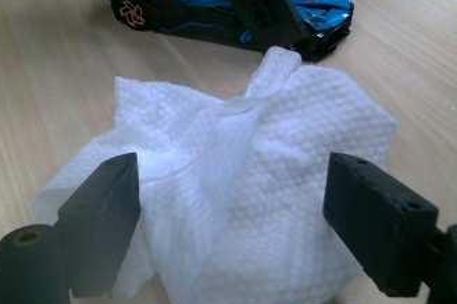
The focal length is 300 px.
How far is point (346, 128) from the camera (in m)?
0.10
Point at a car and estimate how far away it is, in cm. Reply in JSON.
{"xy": [249, 18], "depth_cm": 15.4}
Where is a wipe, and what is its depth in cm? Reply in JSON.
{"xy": [241, 246], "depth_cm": 8.9}
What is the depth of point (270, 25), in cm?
15.1
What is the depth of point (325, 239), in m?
0.09
